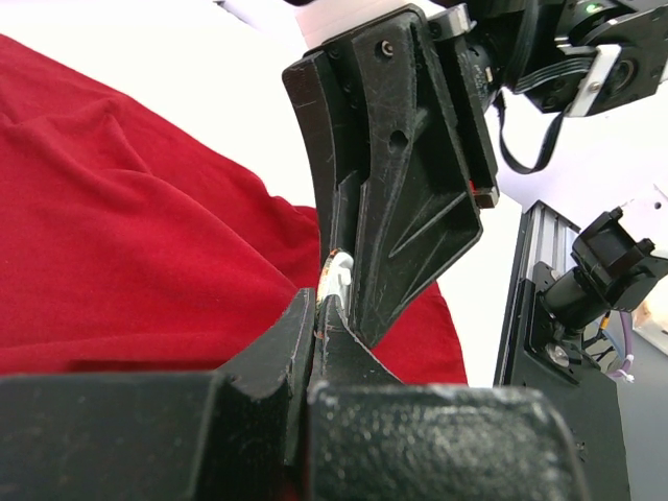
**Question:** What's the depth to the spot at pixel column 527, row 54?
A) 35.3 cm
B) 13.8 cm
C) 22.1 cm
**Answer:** C

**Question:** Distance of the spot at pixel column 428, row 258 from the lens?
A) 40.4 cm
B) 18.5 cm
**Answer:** B

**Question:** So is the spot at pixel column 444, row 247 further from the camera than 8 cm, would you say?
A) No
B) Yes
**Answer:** B

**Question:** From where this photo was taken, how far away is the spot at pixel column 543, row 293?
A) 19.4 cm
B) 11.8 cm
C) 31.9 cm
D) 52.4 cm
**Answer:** D

